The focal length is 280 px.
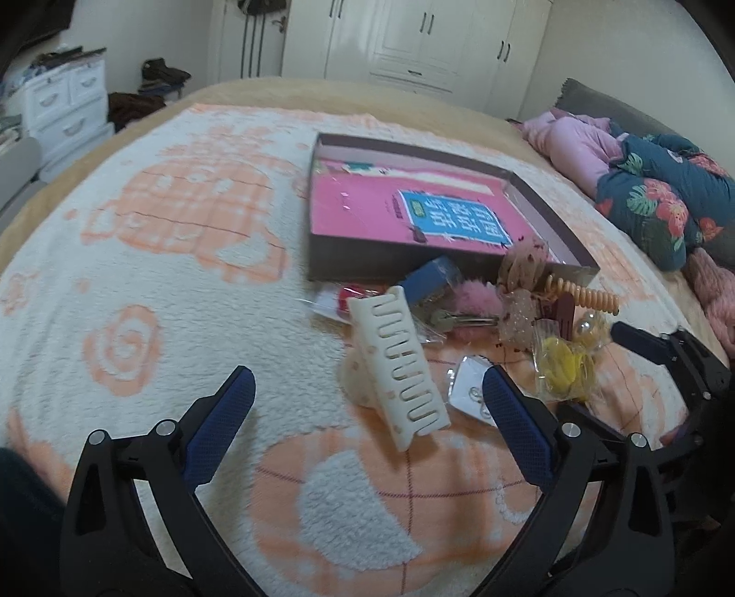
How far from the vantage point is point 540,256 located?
6.84 inches

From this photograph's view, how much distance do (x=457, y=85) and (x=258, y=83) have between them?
201.7 cm

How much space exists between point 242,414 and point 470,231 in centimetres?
26.6

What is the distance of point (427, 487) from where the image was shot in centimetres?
11.1

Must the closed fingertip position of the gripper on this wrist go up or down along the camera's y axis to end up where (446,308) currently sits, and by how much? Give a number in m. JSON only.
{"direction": "up", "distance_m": 0.025}

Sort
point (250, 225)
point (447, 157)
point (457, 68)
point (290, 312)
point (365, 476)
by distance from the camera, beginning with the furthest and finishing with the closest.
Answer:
point (457, 68)
point (447, 157)
point (250, 225)
point (290, 312)
point (365, 476)

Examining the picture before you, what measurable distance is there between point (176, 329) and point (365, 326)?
0.115m

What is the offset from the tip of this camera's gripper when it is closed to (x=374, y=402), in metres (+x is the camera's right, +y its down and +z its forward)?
(0.004, 0.021, 0.007)

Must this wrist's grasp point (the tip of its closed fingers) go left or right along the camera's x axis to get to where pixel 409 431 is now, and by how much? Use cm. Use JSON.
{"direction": "right", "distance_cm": 1.8}

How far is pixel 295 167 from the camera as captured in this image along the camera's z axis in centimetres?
30.9

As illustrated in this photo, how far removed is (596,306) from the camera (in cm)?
18.2

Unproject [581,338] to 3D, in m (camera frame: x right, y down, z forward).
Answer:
(0.184, 0.039, 0.190)

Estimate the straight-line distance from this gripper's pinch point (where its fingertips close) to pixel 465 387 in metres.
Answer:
0.057

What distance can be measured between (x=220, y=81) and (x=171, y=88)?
1.284 meters

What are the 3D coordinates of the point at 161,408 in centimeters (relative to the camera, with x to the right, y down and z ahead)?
(-10.6, 6.0, 10.9)

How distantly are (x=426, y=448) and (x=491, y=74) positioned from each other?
3.051m

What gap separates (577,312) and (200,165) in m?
0.462

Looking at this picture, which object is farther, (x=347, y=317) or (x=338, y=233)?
(x=338, y=233)

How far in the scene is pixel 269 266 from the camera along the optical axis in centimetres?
19.3

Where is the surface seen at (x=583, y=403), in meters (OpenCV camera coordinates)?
(0.153, 0.078, 0.145)

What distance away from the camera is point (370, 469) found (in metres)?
0.114

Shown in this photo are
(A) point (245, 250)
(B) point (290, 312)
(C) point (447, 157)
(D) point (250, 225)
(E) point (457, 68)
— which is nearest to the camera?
(B) point (290, 312)

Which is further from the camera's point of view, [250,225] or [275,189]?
[275,189]

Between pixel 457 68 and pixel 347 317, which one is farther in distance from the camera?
pixel 457 68

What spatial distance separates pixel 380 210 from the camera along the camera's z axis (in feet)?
0.895

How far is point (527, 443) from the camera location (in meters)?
0.068

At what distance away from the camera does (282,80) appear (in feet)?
3.482
